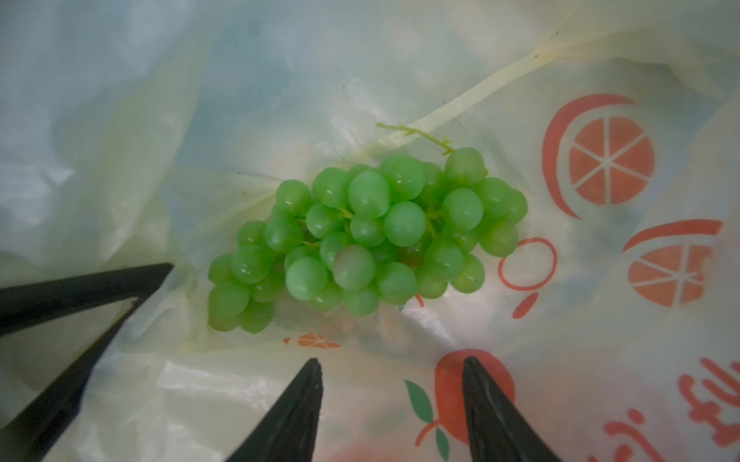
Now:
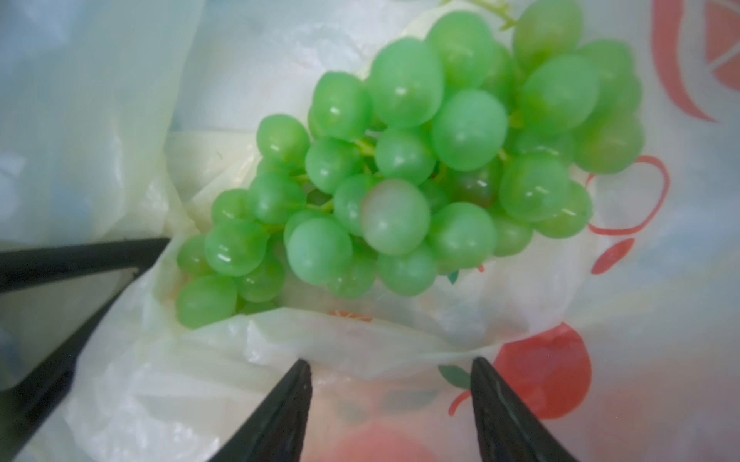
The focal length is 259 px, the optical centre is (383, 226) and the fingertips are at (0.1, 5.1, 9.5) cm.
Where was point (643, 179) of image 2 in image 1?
[539, 252]
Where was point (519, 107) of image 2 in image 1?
[443, 208]
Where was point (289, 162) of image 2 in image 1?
[295, 212]
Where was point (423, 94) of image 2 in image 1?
[377, 204]
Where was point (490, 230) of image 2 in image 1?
[412, 283]
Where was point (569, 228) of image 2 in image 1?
[471, 287]
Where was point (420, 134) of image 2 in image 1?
[377, 221]
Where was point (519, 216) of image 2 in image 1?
[435, 275]
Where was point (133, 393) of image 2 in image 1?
[160, 387]
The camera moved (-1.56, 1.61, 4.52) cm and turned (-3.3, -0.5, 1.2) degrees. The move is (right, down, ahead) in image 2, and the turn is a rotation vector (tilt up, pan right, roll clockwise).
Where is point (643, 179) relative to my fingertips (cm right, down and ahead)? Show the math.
In image 1: (539, 252)
Lens distortion: small
Corrected for the turn = (539, 252) rotated by (3.3, 0.5, -1.2) degrees = (542, 234)
Disparity in x = 542 - 643 = -101 px
Pixels from centre = 542 - 383 = 159 px
Depth = (focal length · move right - pixels from centre · move ahead) / disparity = (259 · (-1.56) - 159 · 4.52) / (-101) = (-404.04 - 718.68) / (-101) = -1122.72 / (-101) = 11.1 cm
Right of the camera = (x - centre x) · depth / focal length = (643 - 383) · 11.1 / 259 = 11.1 cm
Down from the camera = (y - centre y) · depth / focal length = (179 - 226) · 11.1 / 259 = -2.0 cm
From the fingertips = (right, down, depth) - fingertips = (11.1, -2.0, 11.1) - (0.1, 5.1, 9.5) = (11.0, -7.1, 1.6) cm
Between the fingers? no
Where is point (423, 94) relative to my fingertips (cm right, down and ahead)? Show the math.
In image 1: (377, 204)
Lens distortion: small
Corrected for the turn = (377, 204) rotated by (3.3, 0.5, -1.2) degrees = (379, 189)
Disparity in y = 189 - 94 = 95 px
Pixels from centre = 189 - 226 = -37 px
Depth = (focal length · move down - pixels from centre · move ahead) / disparity = (259 · 1.61 - (-37) · 4.52) / 95 = (416.99 - (-167.24)) / 95 = 584.23 / 95 = 6.1 cm
Right of the camera ≈ 0.9 cm
Down from the camera ≈ -2.9 cm
From the fingertips = (right, down, depth) - fingertips = (0.9, -2.9, 6.1) - (0.1, 5.1, 9.5) = (0.8, -8.0, -3.4) cm
Between the fingers? no
